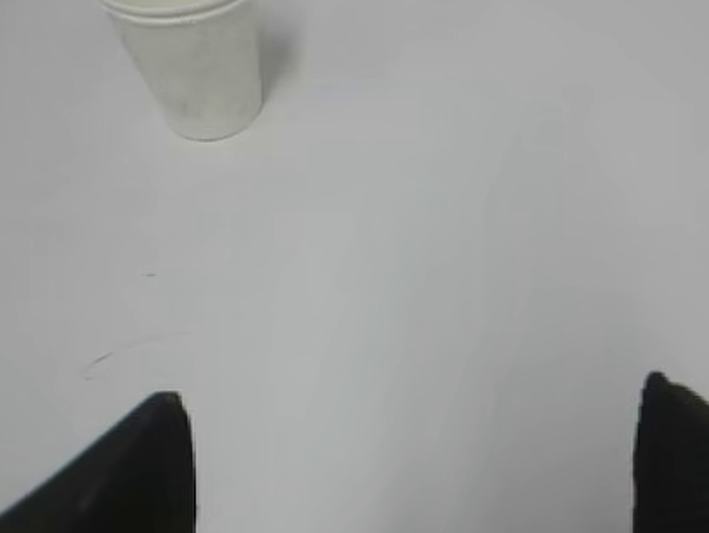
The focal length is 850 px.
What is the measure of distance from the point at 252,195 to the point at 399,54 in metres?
0.122

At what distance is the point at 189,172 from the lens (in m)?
0.443

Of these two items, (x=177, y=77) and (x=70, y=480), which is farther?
(x=177, y=77)

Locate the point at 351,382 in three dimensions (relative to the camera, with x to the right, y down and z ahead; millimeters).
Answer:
(-1, 50, 369)

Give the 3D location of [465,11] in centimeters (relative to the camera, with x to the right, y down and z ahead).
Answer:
(6.5, -14.8, 49.2)

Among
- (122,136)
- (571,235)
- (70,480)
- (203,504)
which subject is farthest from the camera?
(122,136)

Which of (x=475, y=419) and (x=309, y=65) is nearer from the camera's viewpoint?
(x=475, y=419)

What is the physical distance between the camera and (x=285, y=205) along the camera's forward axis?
0.426m

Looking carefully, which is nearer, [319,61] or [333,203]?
[333,203]

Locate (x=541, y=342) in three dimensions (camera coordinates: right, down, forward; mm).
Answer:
(83, 34, 370)

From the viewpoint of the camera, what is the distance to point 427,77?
46.6 centimetres

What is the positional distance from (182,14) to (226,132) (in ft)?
0.239

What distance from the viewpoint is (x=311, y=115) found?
0.457 metres

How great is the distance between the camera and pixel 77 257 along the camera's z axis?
0.419 metres

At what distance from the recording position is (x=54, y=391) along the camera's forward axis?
38.1cm

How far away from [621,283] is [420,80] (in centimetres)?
16.2

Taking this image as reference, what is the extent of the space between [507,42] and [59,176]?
0.250 m

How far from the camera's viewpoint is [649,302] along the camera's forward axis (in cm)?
37.6

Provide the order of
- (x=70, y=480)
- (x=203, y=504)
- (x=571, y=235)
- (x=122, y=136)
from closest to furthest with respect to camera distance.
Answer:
(x=70, y=480) < (x=203, y=504) < (x=571, y=235) < (x=122, y=136)

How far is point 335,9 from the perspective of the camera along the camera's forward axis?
1.646 feet

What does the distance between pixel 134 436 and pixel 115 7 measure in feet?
1.084

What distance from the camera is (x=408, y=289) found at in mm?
393

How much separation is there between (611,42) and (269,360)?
0.261 metres
